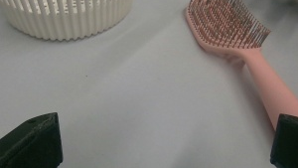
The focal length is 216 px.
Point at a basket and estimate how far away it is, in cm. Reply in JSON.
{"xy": [62, 11], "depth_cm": 19.2}
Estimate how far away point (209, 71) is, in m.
0.222
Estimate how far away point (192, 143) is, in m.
0.168
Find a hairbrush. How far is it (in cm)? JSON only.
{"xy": [245, 52], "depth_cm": 21.2}
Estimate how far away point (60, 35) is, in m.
0.211
